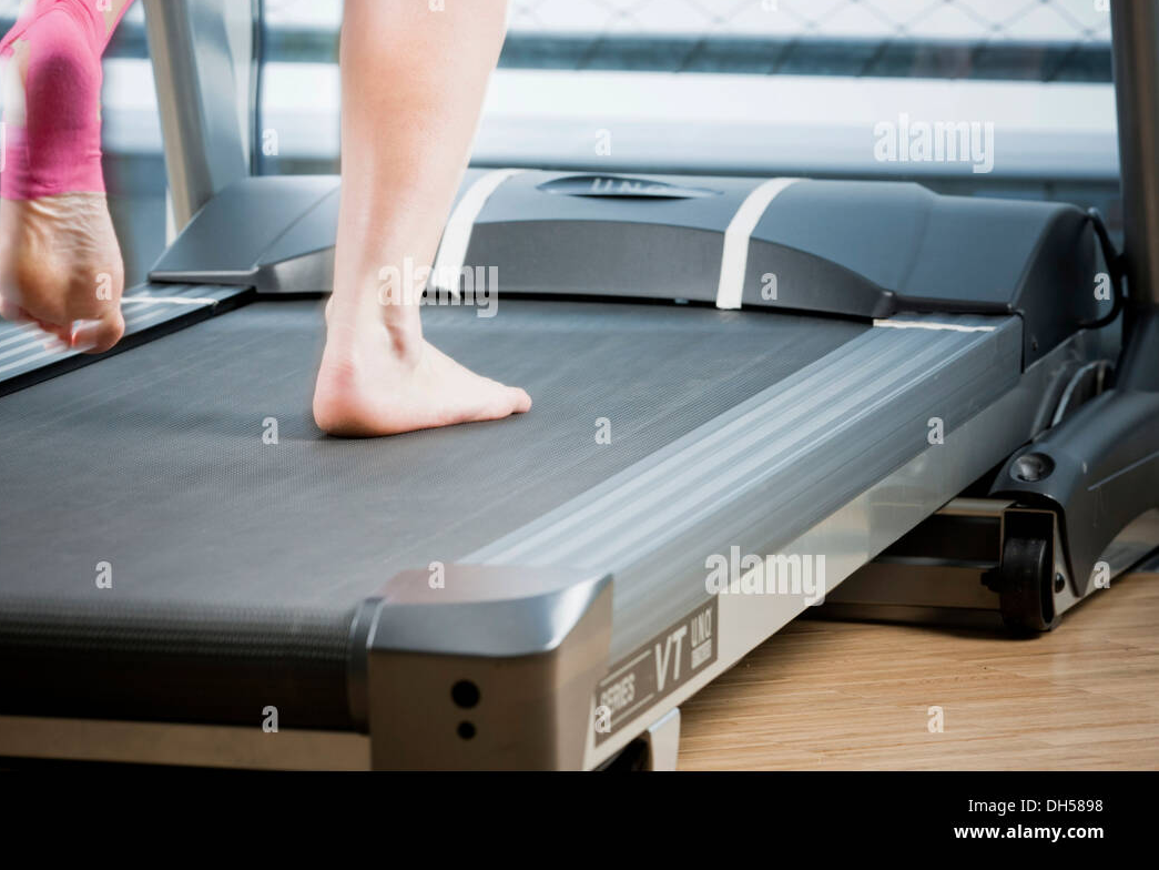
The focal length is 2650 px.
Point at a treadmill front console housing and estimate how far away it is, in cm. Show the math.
Location: (691, 242)
Edges: (186, 228), (1101, 256)
Apparent span = √((1101 - 186)² + (256 - 228)²) = 915 px
Real span ≈ 76.0 cm
Distance = focal length · real span / apparent span = 2650 · 76.0 / 915 = 220.1 cm
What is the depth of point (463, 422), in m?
1.785
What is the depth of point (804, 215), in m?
2.199
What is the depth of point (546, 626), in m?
1.412
